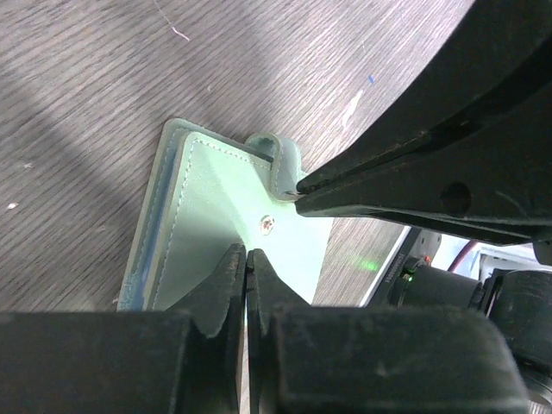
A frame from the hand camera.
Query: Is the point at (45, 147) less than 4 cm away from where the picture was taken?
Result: No.
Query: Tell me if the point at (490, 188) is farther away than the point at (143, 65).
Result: No.
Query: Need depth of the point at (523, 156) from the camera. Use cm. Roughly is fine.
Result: 7 cm.
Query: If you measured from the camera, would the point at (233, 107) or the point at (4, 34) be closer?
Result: The point at (4, 34).
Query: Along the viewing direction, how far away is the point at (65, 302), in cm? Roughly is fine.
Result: 11 cm.
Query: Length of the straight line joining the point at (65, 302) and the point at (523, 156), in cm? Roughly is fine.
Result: 13 cm.
